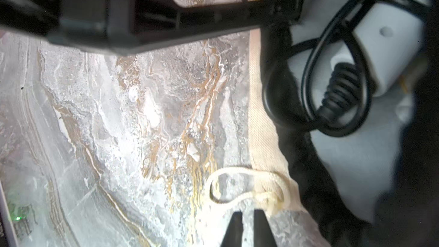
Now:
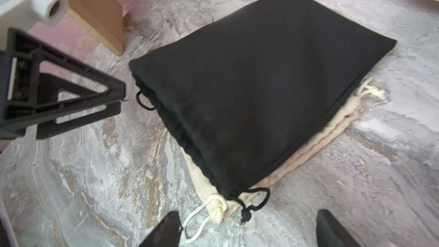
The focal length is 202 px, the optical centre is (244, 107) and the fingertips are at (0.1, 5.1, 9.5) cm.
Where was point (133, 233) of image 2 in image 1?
[166, 244]
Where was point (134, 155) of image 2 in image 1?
[167, 111]
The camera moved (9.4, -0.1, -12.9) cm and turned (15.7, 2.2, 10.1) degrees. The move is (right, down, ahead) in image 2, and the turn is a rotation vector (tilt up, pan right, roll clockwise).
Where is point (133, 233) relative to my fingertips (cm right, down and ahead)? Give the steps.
In image 1: (166, 244)
Lens distortion: small
Corrected for the turn = (166, 244) rotated by (-15.7, -2.2, -10.1) degrees = (171, 368)
Parallax in y = 368 − 233 = 135 px
Pixels from centre = 368 − 107 = 261 px
Depth = (focal length × move down − pixels from centre × move ahead) / parallax = (202 × (-0.1) − 261 × (-12.9)) / 135 = (-20.2 − (-3366.9)) / 135 = 3346.7 / 135 = 24.8 cm
Right of the camera ≈ -13.8 cm
Down from the camera ≈ 14.5 cm
From the fingertips = (right, down, depth) − fingertips = (-13.8, 14.5, 24.8) − (0.1, 5.1, 9.5) = (-13.9, 9.4, 15.3) cm
Between the fingers? no
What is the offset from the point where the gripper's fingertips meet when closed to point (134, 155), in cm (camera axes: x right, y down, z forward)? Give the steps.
In image 1: (167, 111)
Lens distortion: small, but non-square pixels can throw off triangulation
Depth ≈ 30.4 cm
Right of the camera ≈ -16.7 cm
Down from the camera ≈ 6.7 cm
From the fingertips = (right, down, depth) − fingertips = (-16.7, 6.7, 30.4) − (0.1, 5.1, 9.5) = (-16.8, 1.6, 20.9) cm
Between the fingers? no
